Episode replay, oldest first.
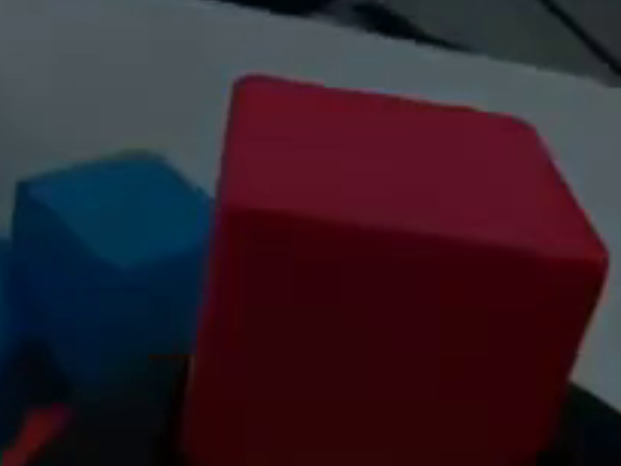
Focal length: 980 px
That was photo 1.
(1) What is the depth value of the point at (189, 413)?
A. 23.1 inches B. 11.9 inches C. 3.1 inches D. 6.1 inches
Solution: C
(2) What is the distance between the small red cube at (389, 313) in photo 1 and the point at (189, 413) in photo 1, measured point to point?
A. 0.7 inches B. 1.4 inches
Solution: A
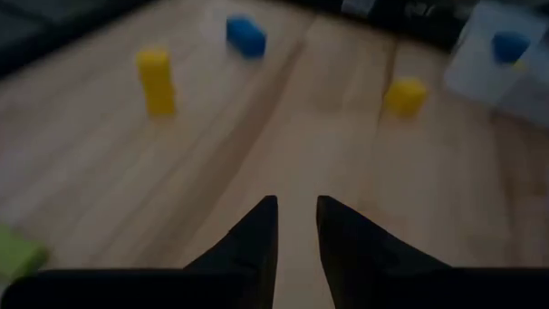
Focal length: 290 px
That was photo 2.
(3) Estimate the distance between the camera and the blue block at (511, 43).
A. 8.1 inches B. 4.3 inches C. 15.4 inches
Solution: C
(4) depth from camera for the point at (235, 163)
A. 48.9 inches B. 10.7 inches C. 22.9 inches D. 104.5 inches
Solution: B
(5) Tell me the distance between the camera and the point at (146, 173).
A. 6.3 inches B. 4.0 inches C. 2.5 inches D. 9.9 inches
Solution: D
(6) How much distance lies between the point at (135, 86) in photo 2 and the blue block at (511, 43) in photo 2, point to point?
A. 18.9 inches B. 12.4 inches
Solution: A
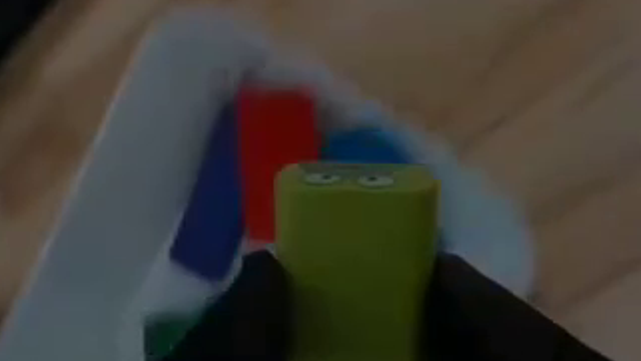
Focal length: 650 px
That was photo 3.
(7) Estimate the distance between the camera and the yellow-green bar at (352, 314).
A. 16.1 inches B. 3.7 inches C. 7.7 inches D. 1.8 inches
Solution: B
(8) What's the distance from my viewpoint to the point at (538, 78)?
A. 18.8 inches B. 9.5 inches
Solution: B
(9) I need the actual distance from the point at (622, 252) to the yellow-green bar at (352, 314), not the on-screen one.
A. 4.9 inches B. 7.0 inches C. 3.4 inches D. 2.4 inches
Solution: B
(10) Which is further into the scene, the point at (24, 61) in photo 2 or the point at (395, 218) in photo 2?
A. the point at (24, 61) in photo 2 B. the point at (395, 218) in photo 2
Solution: A
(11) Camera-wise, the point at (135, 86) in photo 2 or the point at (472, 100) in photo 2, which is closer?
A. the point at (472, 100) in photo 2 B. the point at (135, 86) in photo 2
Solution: B
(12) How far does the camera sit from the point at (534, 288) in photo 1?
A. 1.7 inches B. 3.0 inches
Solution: B
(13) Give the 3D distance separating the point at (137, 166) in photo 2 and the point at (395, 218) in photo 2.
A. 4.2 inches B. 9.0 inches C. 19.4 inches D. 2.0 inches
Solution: B
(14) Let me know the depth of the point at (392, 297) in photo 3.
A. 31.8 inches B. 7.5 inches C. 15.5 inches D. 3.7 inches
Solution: D
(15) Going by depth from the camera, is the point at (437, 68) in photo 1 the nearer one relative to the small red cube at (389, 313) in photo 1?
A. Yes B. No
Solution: B
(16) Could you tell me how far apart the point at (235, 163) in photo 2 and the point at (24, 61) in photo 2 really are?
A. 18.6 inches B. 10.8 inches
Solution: B
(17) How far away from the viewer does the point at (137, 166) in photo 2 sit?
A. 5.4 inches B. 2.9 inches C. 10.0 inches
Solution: C
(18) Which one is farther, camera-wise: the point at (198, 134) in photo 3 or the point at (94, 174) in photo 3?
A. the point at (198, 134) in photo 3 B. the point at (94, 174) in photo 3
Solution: A
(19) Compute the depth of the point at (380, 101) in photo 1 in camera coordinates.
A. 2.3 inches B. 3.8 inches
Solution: B
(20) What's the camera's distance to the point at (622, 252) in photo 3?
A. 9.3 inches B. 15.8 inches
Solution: A
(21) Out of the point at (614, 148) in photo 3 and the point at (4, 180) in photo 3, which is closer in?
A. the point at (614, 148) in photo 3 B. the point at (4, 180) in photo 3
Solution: A
